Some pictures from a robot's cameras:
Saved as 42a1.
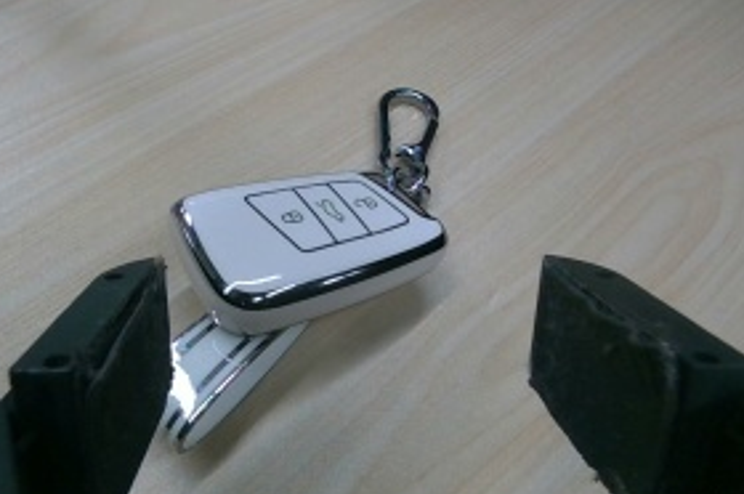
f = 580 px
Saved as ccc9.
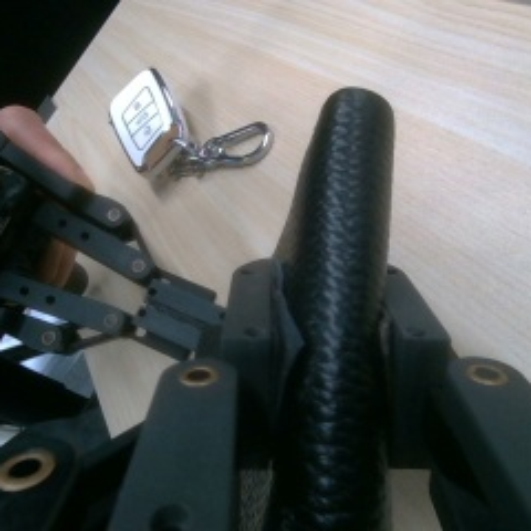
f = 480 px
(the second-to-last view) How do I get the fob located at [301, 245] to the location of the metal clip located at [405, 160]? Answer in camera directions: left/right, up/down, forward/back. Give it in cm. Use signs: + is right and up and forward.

(3.4, 2.9, 5.4)

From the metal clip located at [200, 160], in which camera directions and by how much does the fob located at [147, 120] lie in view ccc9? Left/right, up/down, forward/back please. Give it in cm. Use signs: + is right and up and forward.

(-3.0, 2.3, 0.6)

